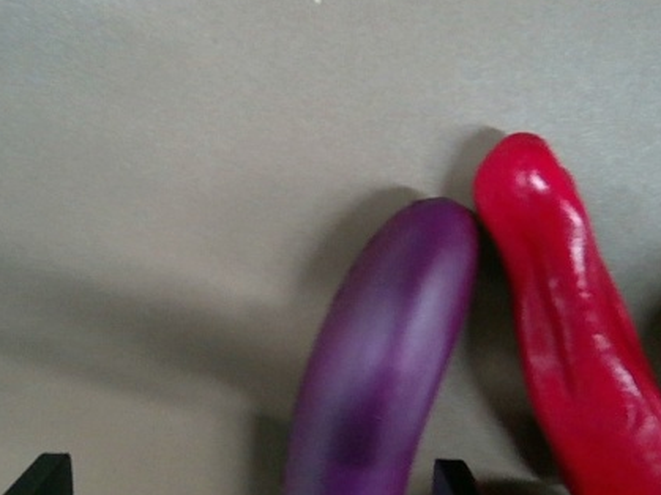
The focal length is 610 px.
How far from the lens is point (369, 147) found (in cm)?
19.1

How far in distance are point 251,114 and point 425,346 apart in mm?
86

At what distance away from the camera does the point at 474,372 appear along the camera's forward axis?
213mm

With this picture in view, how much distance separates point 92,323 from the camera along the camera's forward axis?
0.197m

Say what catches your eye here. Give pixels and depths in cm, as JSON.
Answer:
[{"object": "chili", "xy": [579, 336], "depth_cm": 17.8}, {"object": "eggplant", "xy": [374, 416], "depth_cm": 17.1}]

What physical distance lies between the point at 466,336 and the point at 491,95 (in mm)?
79

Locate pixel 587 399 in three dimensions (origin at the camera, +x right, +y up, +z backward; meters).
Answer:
(0.075, -0.045, -0.182)

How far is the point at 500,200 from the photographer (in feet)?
0.584

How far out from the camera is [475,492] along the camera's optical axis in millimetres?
133

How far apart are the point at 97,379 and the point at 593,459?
16.2 centimetres

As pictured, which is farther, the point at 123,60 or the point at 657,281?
the point at 657,281

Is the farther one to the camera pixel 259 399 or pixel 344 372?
pixel 259 399

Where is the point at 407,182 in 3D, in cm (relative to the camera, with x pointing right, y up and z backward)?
(2.4, 2.1, -19.5)

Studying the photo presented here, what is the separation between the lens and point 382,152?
0.192m

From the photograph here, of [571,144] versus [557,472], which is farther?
[557,472]

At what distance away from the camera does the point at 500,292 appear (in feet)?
0.679

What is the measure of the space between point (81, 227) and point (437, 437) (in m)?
0.141

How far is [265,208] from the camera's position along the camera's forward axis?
0.193 m
